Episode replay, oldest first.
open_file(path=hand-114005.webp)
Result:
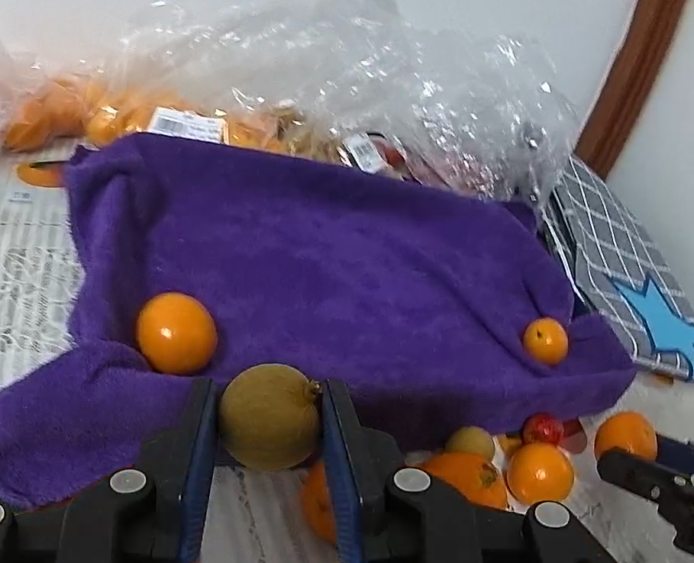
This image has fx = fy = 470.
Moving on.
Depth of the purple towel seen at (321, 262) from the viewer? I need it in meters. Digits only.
0.297
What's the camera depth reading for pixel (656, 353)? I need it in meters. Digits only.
0.355
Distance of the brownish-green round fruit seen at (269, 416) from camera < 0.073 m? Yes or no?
no
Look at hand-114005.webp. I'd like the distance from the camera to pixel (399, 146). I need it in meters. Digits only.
0.408
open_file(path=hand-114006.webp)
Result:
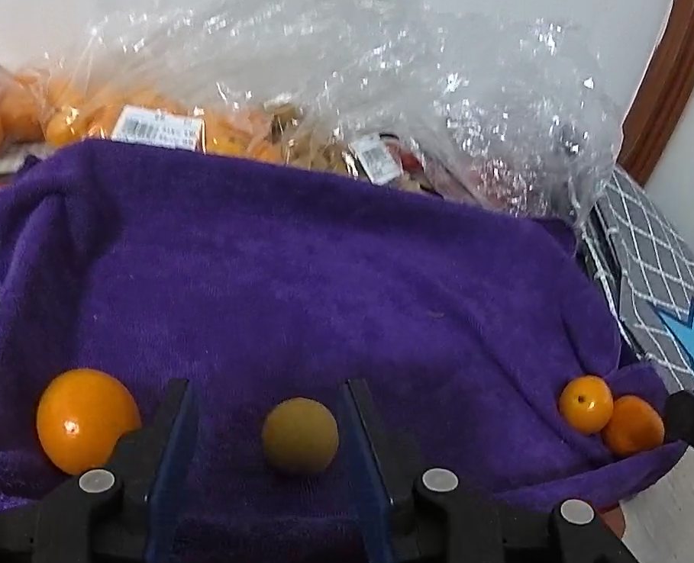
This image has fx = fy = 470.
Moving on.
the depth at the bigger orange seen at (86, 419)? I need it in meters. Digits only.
0.116
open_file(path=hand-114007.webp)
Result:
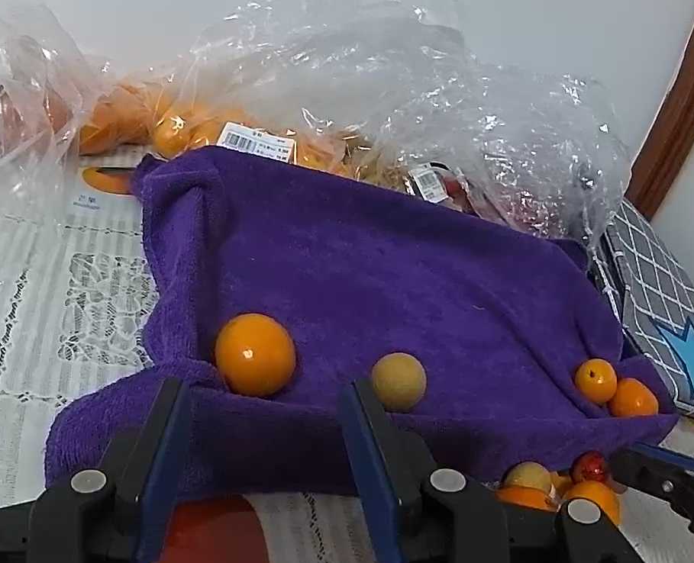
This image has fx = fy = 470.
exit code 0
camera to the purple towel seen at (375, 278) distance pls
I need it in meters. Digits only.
0.305
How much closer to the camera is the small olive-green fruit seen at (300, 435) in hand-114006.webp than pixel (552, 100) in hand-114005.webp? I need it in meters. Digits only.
0.268
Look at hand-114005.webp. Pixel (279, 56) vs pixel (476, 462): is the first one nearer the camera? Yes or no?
no
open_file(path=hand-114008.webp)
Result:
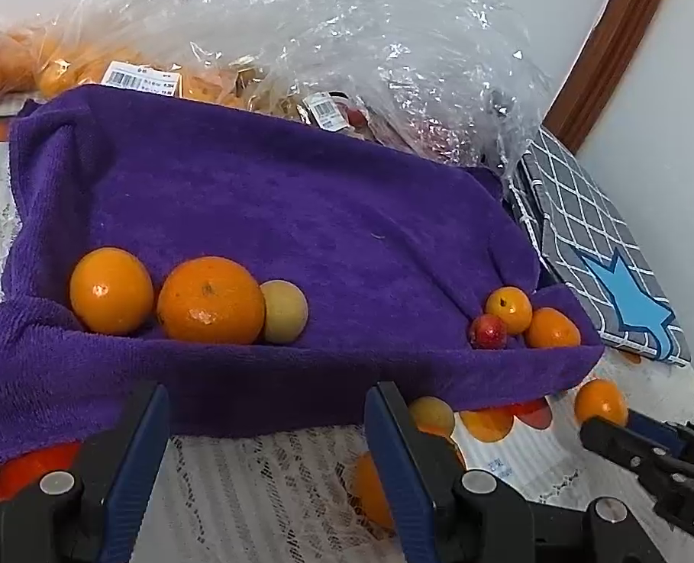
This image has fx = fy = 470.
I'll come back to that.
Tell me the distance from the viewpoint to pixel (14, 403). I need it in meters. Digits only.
0.112
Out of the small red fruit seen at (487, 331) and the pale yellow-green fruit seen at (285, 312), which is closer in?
pale yellow-green fruit
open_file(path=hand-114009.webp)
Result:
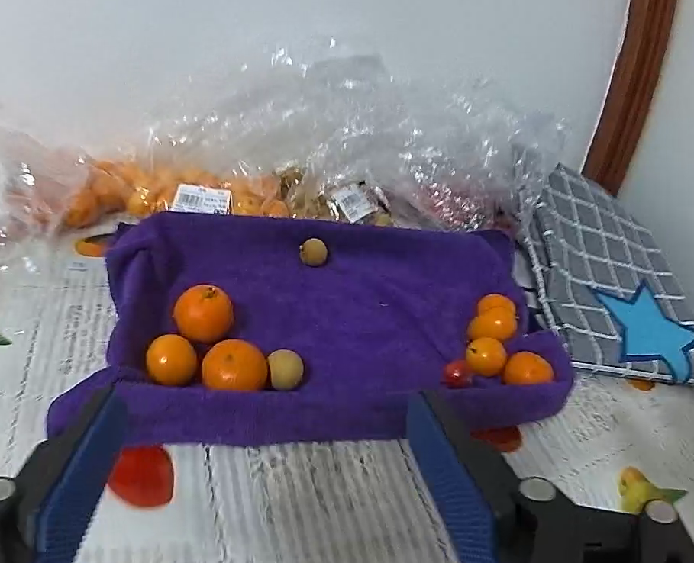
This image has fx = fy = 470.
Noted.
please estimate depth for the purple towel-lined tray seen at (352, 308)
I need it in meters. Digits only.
0.397
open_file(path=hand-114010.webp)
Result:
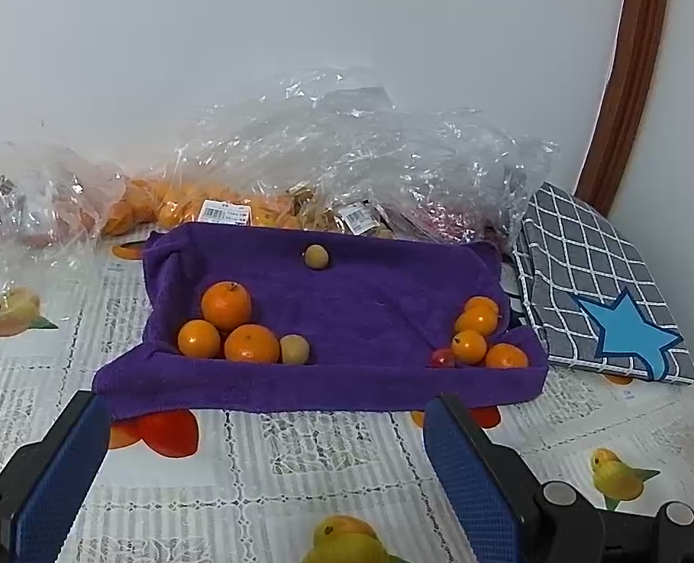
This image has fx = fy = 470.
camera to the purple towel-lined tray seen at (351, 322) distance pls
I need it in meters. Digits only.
0.439
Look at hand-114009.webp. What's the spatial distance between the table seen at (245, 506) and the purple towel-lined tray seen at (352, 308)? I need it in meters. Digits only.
0.197
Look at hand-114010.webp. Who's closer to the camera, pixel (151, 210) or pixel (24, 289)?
pixel (24, 289)
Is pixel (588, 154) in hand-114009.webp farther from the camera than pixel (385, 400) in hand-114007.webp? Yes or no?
yes
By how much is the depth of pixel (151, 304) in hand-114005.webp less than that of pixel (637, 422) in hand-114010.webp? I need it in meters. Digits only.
0.214
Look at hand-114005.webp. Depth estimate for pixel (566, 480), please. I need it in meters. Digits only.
0.196
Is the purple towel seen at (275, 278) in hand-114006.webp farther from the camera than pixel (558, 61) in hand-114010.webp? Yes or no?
no
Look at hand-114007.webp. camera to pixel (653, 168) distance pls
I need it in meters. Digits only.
0.641
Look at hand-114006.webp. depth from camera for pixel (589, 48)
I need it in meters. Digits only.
0.296
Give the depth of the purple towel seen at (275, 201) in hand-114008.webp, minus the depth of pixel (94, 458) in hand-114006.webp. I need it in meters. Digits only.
0.181
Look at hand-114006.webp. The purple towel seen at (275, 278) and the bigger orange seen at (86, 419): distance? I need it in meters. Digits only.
0.135
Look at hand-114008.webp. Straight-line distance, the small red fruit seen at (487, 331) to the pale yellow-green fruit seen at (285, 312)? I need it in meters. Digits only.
0.127
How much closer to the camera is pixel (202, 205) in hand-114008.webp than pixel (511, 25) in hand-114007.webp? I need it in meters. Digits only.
0.203
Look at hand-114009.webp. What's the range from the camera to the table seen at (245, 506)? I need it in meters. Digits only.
0.241
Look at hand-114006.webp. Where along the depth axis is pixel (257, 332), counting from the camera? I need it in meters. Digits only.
0.205
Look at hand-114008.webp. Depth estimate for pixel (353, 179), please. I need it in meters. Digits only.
0.356
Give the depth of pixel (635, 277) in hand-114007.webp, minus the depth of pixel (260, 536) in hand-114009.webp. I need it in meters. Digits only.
0.226
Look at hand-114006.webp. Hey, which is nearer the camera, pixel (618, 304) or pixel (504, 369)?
pixel (504, 369)
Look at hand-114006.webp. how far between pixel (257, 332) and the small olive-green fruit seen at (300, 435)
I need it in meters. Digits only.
0.069
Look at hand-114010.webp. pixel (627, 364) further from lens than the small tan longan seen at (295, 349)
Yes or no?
yes
